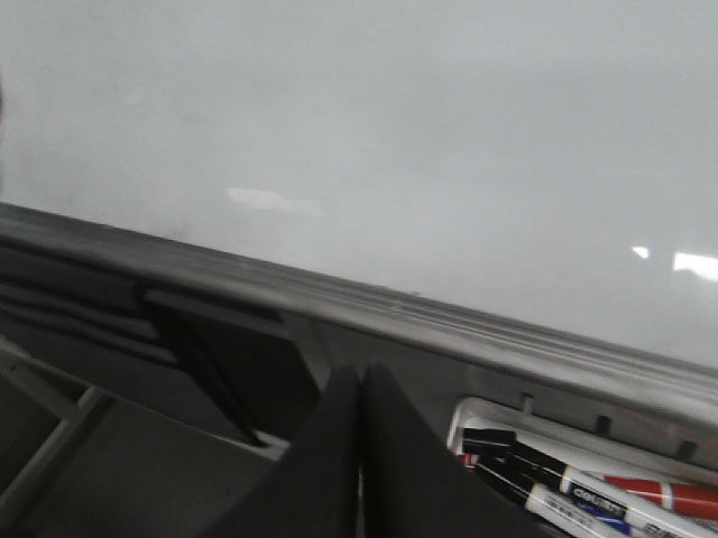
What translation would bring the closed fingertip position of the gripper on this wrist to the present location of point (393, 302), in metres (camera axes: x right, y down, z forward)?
(0.011, -0.014, 0.104)

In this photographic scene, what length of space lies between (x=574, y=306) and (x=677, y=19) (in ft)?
0.32

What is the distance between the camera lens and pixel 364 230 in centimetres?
22.5

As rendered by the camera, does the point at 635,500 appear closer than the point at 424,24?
No

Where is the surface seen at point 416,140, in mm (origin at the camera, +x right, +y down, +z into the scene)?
(20, -45, 211)

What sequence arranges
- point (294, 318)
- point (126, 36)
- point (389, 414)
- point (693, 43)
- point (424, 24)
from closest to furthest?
1. point (389, 414)
2. point (693, 43)
3. point (424, 24)
4. point (294, 318)
5. point (126, 36)

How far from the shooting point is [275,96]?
0.770ft

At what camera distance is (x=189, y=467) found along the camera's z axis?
1110 mm

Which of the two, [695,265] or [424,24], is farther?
[424,24]

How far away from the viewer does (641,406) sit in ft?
0.60

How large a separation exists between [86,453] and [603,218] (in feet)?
4.16

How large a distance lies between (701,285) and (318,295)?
0.14 m

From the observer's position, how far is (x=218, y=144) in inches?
9.89

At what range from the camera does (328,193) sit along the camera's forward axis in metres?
0.23

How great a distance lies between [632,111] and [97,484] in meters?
1.25

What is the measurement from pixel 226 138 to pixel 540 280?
0.15 metres

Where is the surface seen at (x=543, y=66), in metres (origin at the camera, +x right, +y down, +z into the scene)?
(0.062, -0.065, 0.189)

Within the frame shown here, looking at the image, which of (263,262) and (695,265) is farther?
(263,262)

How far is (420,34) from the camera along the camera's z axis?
0.20 meters

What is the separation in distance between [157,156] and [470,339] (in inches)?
6.78

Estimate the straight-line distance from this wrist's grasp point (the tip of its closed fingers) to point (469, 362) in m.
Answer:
0.10

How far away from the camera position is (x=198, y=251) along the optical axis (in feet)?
0.86

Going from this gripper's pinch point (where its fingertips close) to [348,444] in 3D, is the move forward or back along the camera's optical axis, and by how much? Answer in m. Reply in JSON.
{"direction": "back", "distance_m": 0.035}

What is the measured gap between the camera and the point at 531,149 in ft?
0.64

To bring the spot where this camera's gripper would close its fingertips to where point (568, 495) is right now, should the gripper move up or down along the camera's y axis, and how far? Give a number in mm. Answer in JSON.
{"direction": "down", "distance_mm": 96}

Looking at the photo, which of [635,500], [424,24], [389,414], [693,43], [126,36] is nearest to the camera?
[389,414]

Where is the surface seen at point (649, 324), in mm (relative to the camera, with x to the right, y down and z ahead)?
(95, 22, 184)
